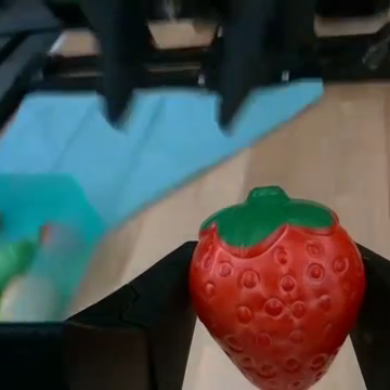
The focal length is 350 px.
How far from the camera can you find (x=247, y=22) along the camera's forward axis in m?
0.13

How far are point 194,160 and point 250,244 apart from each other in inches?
12.57

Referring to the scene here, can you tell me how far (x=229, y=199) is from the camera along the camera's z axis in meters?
0.35

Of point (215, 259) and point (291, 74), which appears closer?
point (215, 259)

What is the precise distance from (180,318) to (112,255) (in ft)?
0.92

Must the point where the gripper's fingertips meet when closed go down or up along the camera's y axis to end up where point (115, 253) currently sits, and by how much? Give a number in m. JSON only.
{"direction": "down", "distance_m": 0.037}

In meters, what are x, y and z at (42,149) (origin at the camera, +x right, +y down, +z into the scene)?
(-0.197, -0.060, 0.486)

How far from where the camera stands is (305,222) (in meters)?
0.07

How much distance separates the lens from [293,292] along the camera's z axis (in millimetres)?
68

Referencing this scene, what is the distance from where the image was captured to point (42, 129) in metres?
0.51

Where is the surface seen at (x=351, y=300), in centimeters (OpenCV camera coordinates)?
(3.3, 2.2, 7.0)

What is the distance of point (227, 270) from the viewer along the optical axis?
0.242 feet

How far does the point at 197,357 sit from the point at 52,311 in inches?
5.11

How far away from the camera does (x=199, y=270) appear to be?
0.263 ft

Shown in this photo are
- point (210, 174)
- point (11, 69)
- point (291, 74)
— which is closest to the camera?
point (210, 174)

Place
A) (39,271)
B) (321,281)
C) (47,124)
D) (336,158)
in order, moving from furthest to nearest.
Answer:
1. (47,124)
2. (336,158)
3. (39,271)
4. (321,281)

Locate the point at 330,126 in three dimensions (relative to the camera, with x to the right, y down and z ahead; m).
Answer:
(0.147, -0.074, 0.365)

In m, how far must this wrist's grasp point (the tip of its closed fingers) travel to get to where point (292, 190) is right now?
0.24

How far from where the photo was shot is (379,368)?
76mm

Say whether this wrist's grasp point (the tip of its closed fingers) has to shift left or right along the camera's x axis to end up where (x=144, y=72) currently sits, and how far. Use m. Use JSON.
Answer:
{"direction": "left", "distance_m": 0.047}

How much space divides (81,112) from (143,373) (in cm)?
48.9

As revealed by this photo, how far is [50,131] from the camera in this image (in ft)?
1.65

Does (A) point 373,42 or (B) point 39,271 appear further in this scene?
(A) point 373,42

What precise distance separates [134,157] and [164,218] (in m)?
0.10

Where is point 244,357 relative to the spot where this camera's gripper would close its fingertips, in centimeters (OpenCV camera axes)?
(-1.3, 1.6, -3.1)

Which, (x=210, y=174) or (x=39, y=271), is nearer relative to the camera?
(x=39, y=271)

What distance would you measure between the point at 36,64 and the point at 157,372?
63.2 cm
